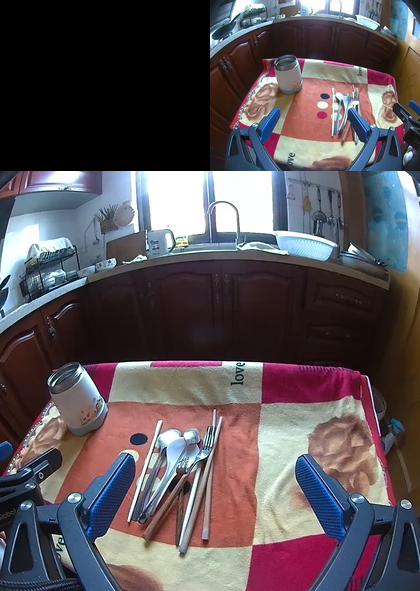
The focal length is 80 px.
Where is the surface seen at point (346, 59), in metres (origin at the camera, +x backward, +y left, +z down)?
(-1.020, -0.435, -0.355)

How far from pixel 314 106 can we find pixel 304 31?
92.0 centimetres

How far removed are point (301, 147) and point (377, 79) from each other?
0.487 m

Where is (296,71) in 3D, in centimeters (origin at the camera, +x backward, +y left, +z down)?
(-27.6, 6.2, -4.6)

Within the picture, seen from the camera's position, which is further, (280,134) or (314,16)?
(314,16)

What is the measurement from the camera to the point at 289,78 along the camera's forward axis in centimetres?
27.1

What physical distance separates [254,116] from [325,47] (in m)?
1.015

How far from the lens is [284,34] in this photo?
0.878 m

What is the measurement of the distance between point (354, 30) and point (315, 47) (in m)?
0.545

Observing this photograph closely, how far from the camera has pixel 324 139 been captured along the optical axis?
0.211 m

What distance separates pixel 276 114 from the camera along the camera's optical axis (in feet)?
0.316

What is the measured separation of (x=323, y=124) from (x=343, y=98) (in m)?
0.124

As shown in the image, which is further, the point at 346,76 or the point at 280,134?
the point at 346,76

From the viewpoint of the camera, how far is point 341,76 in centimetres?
37.9

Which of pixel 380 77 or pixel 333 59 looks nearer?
pixel 380 77

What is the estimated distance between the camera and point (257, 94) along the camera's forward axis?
0.308 metres

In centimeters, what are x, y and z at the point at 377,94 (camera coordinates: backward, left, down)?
(-33.6, -32.4, 4.5)

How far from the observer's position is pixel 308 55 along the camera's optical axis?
3.595ft

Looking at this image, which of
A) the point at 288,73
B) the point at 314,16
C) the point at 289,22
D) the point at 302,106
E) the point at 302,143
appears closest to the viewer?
the point at 302,143

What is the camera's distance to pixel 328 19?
0.678 metres

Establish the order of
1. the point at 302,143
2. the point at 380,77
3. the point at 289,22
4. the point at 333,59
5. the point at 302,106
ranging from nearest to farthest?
1. the point at 302,143
2. the point at 302,106
3. the point at 380,77
4. the point at 289,22
5. the point at 333,59

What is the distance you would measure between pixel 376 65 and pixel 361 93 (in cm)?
97.9

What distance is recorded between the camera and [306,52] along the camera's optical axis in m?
1.065
